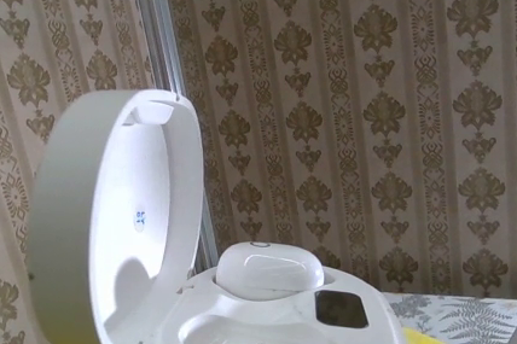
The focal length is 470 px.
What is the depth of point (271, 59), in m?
0.822
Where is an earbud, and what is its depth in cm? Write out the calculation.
Location: (256, 270)
Opposite edges: (216, 271), (323, 271)
Span in the image = 323 - 216 = 107 px
Real span ≈ 2.0 cm
Depth = focal length * real span / span in the image = 470 * 2.0 / 107 = 8.8 cm
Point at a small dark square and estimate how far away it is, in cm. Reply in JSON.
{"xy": [338, 308], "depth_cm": 8.0}
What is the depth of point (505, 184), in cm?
71.9
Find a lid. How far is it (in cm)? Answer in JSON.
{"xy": [118, 181], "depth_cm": 7.2}
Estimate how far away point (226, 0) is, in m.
0.825
